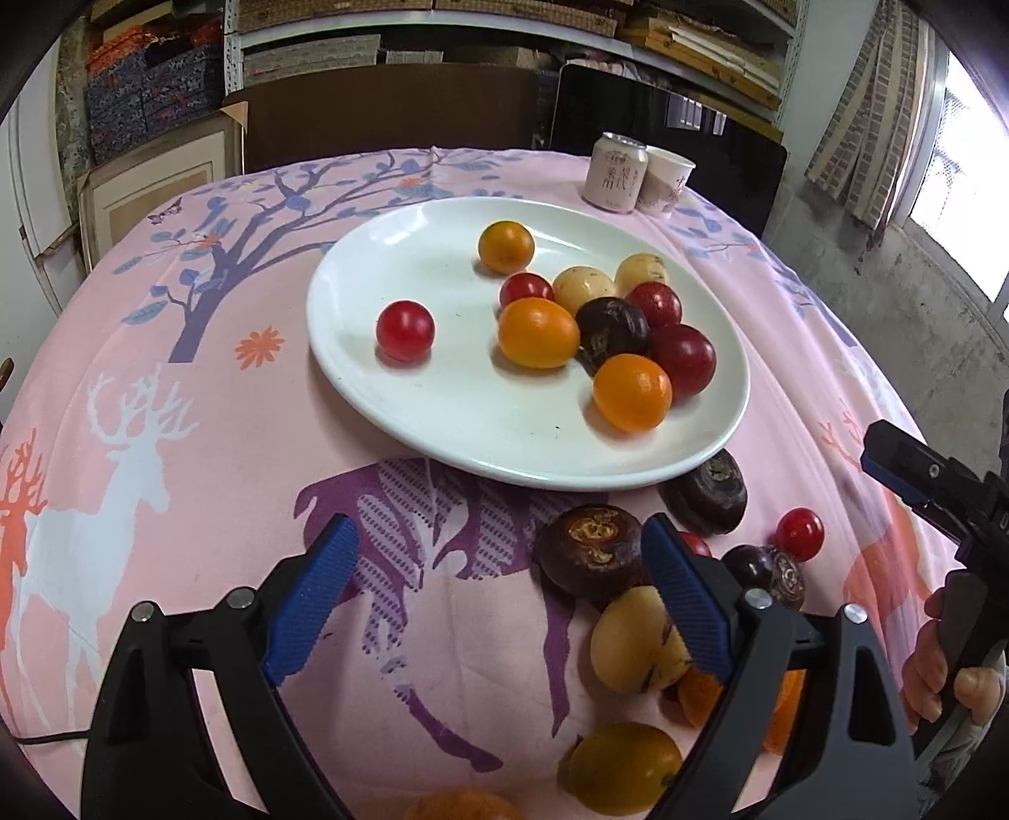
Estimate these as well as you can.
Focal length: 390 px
1. If I stand where the camera is, which way do I move my hand to go from the red tomato at <404, 331> to the orange fruit at <632, 391>, left or right?
Right
2. If the red tomato at <404, 331> were pushed straight toward the dark fruit at <590, 550>, which way would it move from the camera's view, left or right?
Right
